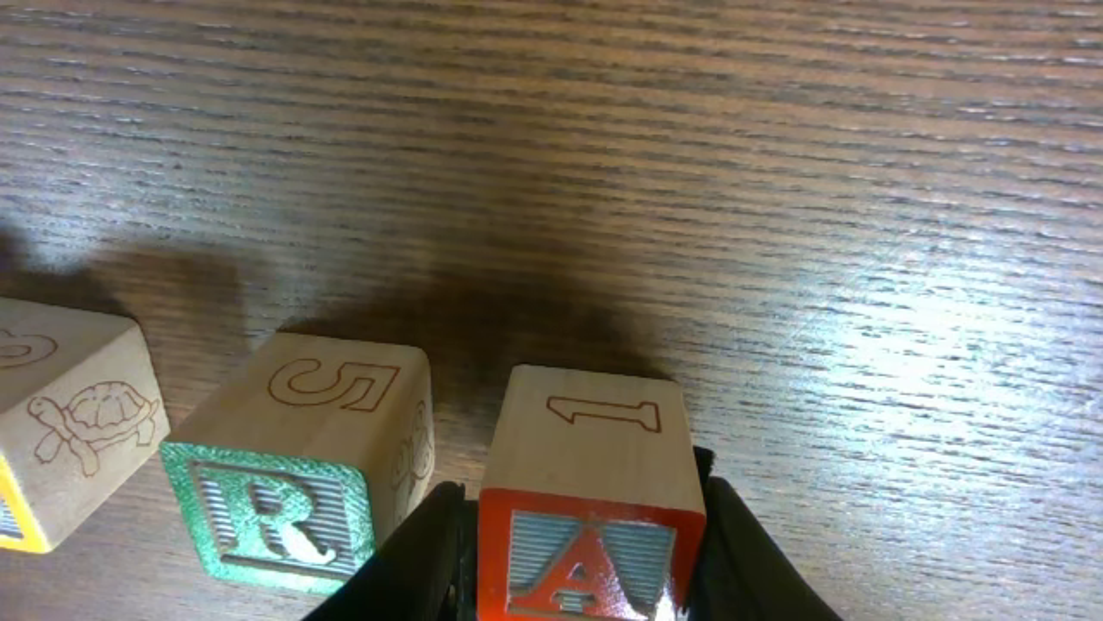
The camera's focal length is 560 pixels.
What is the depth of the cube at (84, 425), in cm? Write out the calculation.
True size ≈ 3.7 cm
Opposite edges: (84, 313), (84, 520)
Size in pixels = 520 − 313 = 207 px
Depth = focal length × true size ÷ size in pixels = 560 × 3.7 ÷ 207 = 10.0 cm
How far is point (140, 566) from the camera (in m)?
0.144
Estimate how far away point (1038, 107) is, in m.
0.073
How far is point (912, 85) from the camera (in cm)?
7.3
